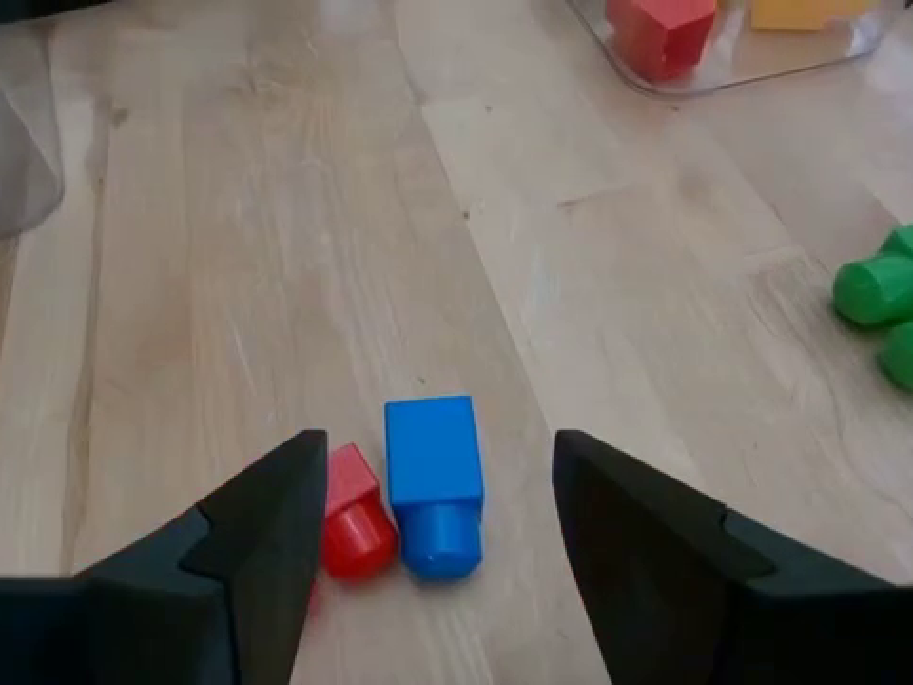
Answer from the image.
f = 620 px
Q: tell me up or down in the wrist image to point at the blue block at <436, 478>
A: Move down in the image.
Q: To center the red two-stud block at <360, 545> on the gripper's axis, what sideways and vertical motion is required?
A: Shift 0.018 m to the left and 0.077 m down.
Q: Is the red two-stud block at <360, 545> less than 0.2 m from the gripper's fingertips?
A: yep
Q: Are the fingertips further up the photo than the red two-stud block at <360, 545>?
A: Yep.
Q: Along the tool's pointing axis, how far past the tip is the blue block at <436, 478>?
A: About 0.081 m, forward only.
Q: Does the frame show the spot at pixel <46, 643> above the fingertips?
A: Nope.
